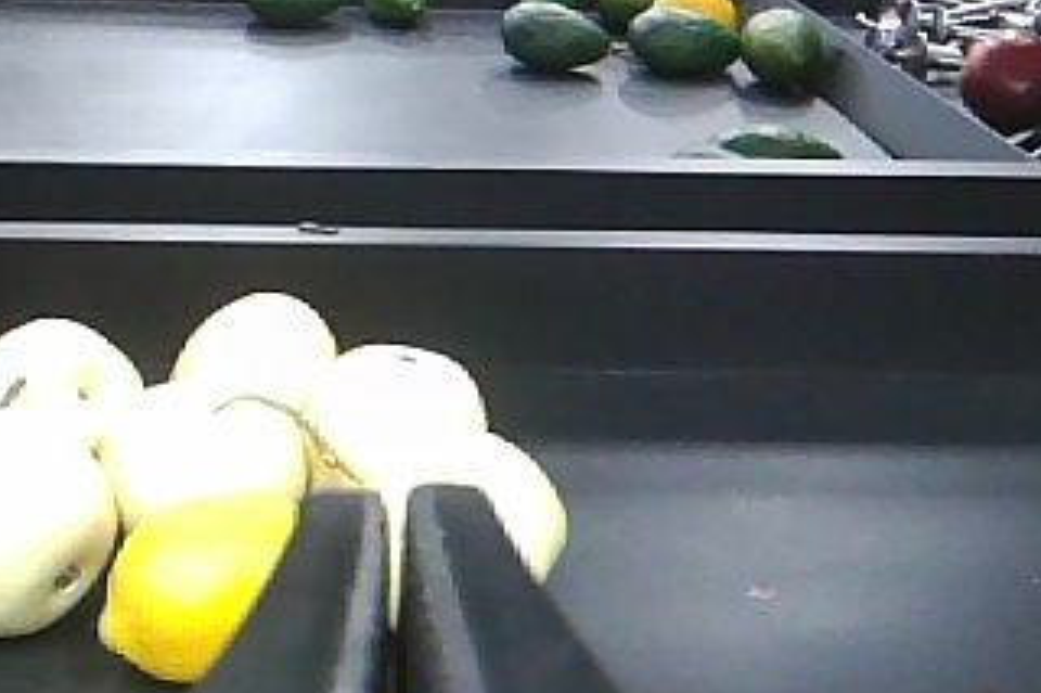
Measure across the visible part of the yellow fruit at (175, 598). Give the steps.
Physical size ~ 6.6 cm
Edge pixels: (139, 664), (232, 496)
Apparent size = sqrt((232 - 139)**2 + (664 - 496)**2) = 192 px
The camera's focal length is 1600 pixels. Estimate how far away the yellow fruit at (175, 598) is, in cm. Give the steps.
Distance from the camera = focal length * physical size / apparent size = 1600 * 6.6 / 192 = 55.0 cm
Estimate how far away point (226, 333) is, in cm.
71.5
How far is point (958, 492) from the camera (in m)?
0.731
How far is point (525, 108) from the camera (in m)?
1.281
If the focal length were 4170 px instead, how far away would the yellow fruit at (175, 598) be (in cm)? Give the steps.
Distance from the camera = focal length * physical size / apparent size = 4170 * 6.6 / 192 = 143.3 cm
